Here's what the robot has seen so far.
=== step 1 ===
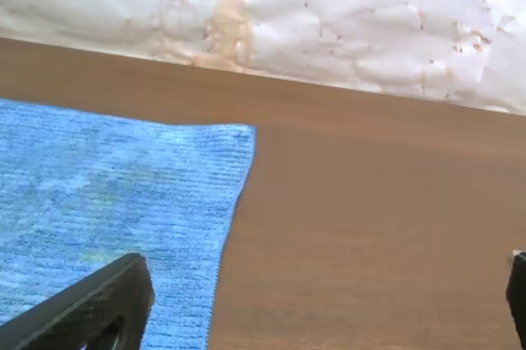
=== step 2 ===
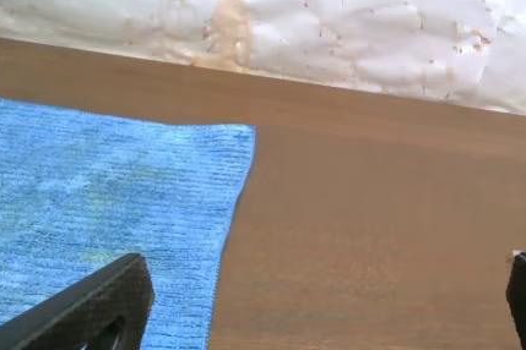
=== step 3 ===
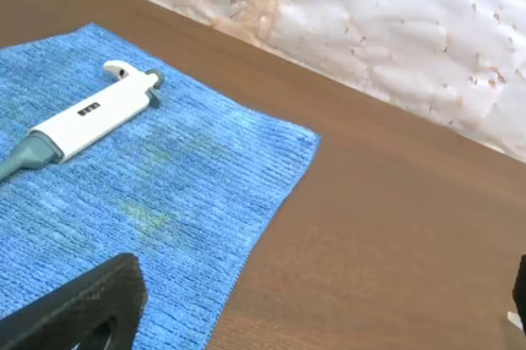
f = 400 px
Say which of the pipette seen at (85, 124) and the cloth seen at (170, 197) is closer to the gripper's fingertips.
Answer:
the cloth
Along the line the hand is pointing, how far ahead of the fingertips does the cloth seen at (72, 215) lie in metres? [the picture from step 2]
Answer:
0.170 m
